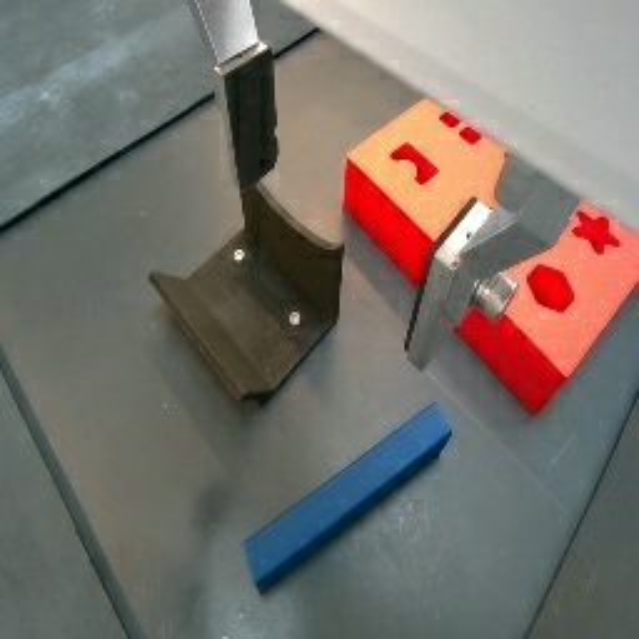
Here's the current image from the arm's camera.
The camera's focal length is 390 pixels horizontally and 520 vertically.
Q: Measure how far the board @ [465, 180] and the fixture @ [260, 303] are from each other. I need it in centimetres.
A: 20.3 cm
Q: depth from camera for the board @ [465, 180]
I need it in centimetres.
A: 35.2 cm
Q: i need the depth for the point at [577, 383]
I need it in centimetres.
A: 32.0 cm
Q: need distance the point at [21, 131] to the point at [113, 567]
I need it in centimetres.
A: 34.1 cm
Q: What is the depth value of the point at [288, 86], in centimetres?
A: 50.1 cm
